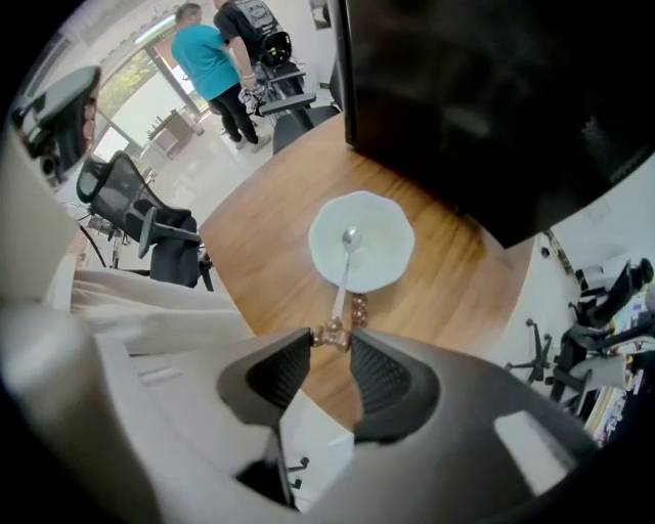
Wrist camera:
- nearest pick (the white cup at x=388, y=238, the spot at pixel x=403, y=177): white cup at x=388, y=238
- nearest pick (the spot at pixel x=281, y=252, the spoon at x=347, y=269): spoon at x=347, y=269
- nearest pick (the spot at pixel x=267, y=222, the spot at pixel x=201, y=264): spot at pixel x=267, y=222
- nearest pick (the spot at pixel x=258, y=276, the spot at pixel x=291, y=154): spot at pixel x=258, y=276
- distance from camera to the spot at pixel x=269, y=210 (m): 0.28
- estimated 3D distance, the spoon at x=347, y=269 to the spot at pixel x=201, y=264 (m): 1.25
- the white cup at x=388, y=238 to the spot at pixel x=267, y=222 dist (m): 0.22
